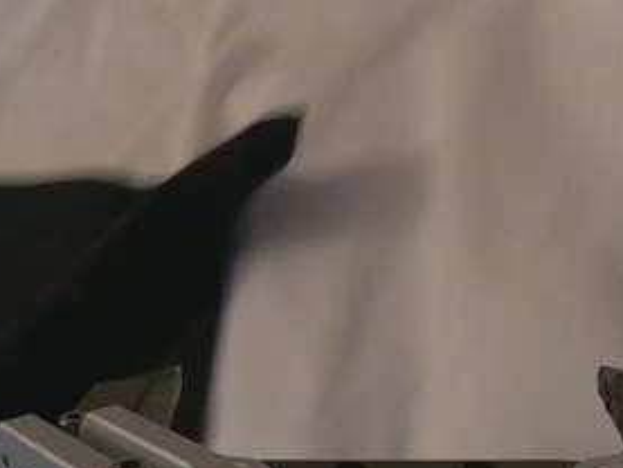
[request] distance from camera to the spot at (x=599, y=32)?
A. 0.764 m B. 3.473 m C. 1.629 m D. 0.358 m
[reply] D
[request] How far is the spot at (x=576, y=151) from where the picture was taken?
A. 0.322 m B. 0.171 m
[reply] A
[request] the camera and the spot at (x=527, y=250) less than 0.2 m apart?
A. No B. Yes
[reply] A
